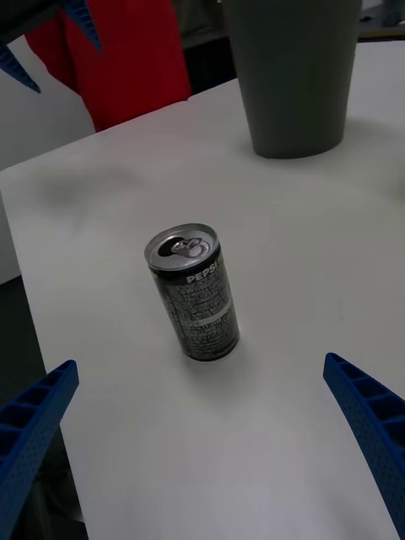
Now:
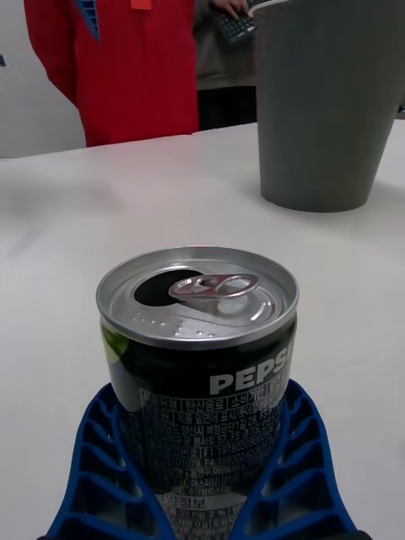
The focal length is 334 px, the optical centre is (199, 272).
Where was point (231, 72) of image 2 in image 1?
[216, 23]
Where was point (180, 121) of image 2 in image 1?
[175, 88]
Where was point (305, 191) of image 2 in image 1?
[286, 143]
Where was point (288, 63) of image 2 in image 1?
[253, 41]
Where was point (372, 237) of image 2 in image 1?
[341, 172]
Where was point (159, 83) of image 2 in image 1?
[149, 57]
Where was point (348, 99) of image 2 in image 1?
[306, 61]
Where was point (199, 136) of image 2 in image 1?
[195, 100]
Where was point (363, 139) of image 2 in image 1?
[325, 91]
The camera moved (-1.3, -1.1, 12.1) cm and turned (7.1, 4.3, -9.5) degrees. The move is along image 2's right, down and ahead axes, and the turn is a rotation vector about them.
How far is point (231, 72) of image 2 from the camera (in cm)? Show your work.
In image 1: (216, 23)
Lens distortion: too large to triangulate
Depth by eye ≈ 142.7 cm
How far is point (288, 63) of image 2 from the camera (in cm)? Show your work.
In image 1: (253, 41)
Lens distortion: too large to triangulate
Depth by eye ≈ 36.0 cm
